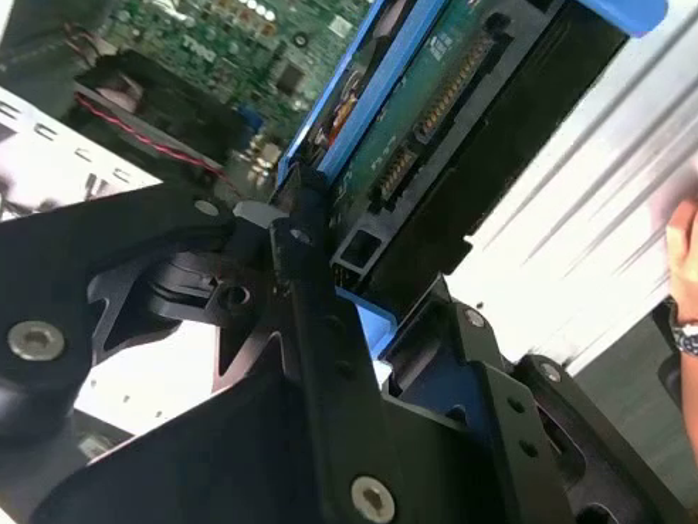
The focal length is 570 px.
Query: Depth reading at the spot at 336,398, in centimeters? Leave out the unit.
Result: 7.5
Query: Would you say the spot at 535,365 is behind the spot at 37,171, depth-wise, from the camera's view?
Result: no
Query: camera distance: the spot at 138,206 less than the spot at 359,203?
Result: yes
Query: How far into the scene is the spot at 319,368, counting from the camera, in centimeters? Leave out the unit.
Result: 7.8
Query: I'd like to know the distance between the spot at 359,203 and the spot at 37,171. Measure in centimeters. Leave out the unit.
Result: 45.0
